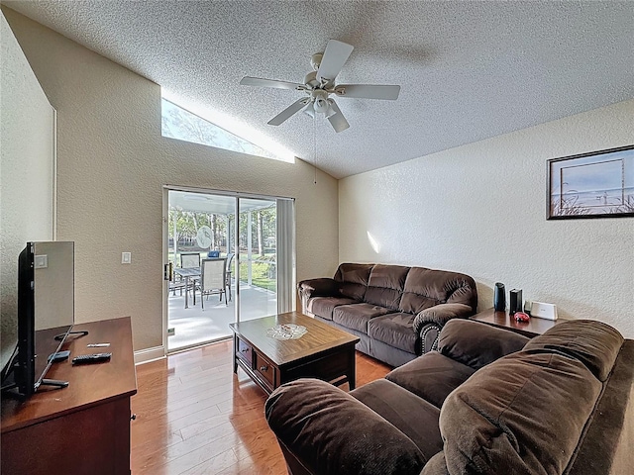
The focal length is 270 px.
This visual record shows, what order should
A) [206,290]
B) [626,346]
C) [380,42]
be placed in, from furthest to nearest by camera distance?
1. [206,290]
2. [380,42]
3. [626,346]

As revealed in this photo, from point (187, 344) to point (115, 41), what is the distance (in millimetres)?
3383

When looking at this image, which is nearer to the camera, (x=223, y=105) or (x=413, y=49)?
(x=413, y=49)

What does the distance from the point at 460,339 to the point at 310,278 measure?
2.95 meters

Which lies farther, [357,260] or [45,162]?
[357,260]

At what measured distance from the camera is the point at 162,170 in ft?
10.7

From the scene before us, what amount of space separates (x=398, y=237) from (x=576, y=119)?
87.2 inches

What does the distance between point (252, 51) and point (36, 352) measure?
8.52 ft

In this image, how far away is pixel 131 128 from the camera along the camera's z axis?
3.07 meters

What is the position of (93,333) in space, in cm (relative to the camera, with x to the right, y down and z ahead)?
(-163, 71, 200)

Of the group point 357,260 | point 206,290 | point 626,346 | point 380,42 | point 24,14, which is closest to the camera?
point 626,346

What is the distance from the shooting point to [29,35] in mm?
2562

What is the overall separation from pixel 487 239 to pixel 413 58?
6.78 ft

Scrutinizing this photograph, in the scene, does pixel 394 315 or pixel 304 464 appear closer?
pixel 304 464

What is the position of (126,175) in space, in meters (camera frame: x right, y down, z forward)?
(-2.11, -0.69, 3.04)

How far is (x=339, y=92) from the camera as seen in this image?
6.89 ft

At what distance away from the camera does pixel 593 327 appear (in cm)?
129

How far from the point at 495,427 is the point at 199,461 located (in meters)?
1.85

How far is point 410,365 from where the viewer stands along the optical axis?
1898 mm

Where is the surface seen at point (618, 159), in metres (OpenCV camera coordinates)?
(2.51, -0.65, 2.28)

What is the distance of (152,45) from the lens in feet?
8.51

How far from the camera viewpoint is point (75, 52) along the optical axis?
2791mm

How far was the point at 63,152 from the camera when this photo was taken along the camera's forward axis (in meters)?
2.70
